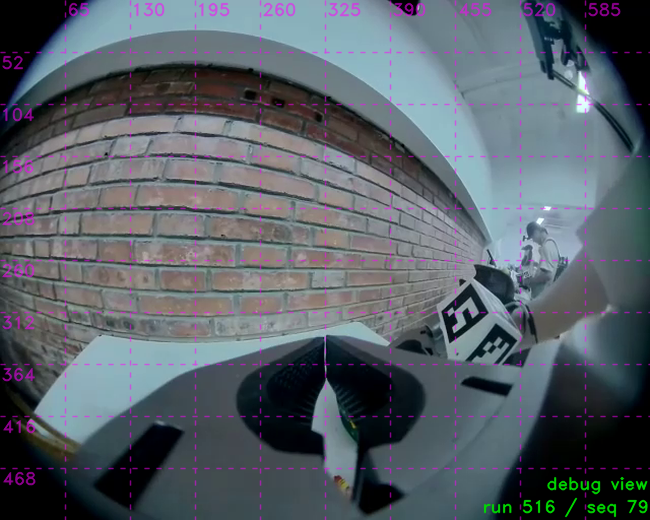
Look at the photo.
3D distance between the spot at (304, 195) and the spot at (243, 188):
0.15 m
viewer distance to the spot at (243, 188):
0.30 m
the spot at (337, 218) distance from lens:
0.43 m
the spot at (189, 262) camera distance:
0.27 m
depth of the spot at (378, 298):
0.57 m
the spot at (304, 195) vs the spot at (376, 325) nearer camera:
the spot at (304, 195)
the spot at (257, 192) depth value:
0.32 m
